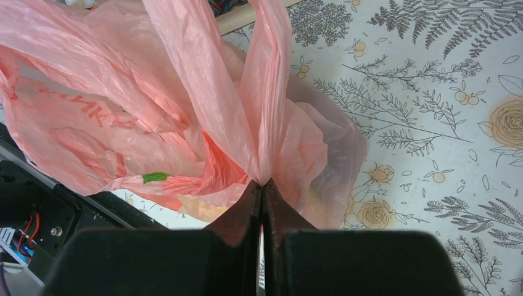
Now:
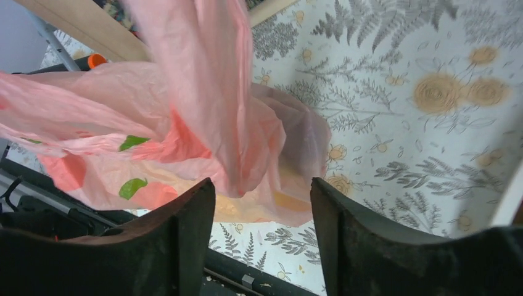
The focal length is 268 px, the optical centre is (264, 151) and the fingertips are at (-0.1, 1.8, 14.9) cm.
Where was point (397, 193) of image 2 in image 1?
[449, 235]
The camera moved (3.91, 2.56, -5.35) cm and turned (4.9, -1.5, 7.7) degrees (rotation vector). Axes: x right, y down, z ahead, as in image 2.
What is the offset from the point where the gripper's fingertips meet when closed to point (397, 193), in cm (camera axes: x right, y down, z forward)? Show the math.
In image 1: (449, 235)
Lens distortion: small
Without the rotation = (449, 235) rotated by (-4.9, 1.5, -7.7) degrees = (477, 235)
Shift in x = 477 - 397 = 80 px
Pixels from centre = 477 - 264 = 213 px
Depth = (focal length * move right - pixels from centre * move ahead) / shift = (268 * 3.91 - 213 * (-5.35)) / 80 = (1047.88 - (-1139.55)) / 80 = 2187.43 / 80 = 27.3 cm
Right of the camera ~ 13.7 cm
Down from the camera ~ 4.4 cm
From the fingertips = (right, down, depth) - fingertips = (13.7, 4.4, 27.3) - (-0.1, 1.8, 14.9) = (13.8, 2.6, 12.4) cm
Between the fingers? no
